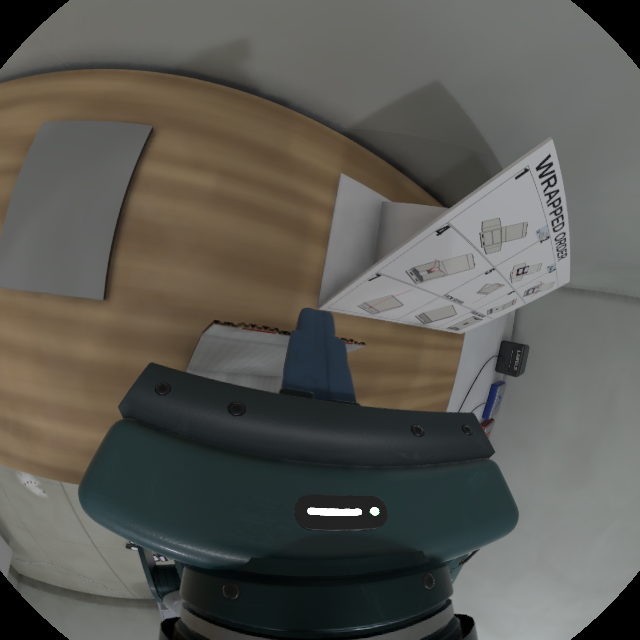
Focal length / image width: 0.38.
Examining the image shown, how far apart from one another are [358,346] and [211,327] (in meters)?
0.108

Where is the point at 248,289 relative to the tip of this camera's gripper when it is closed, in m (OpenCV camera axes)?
(-0.074, -0.035, 0.106)

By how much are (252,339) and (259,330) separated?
0.069 feet

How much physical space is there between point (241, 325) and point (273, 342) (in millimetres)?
36

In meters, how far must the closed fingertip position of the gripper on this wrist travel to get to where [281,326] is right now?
0.140

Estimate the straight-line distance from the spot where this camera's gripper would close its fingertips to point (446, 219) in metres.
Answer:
0.136

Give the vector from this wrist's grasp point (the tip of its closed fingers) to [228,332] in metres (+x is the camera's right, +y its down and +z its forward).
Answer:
(-0.050, 0.005, -0.015)

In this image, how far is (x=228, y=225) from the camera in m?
0.235

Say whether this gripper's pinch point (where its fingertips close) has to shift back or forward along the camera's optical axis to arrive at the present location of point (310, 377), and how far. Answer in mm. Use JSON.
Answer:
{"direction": "back", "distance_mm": 61}

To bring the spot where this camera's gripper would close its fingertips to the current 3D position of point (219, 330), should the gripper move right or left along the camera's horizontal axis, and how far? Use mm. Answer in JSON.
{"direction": "left", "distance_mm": 54}

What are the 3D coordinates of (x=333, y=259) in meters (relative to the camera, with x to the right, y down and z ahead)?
(0.017, -0.078, 0.309)

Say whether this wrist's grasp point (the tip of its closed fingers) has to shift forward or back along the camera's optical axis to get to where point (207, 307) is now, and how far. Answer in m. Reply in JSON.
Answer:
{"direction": "forward", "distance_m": 0.084}

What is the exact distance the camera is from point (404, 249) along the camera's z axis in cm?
20.5

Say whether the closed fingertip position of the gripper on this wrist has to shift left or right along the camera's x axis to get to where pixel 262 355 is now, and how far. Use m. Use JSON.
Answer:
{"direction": "left", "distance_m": 0.043}

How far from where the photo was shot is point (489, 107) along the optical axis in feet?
0.534

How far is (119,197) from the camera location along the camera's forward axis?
16.0 cm

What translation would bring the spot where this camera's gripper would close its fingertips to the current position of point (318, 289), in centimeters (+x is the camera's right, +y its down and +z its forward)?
(0.2, -4.0, 15.4)

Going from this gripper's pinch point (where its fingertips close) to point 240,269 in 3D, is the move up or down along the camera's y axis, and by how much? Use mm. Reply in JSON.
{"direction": "up", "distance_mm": 56}

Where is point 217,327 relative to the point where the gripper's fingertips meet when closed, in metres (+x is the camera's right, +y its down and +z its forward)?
(-0.053, 0.002, -0.025)

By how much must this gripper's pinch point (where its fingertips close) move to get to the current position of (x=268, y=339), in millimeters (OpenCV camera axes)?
(-29, 10, 2)
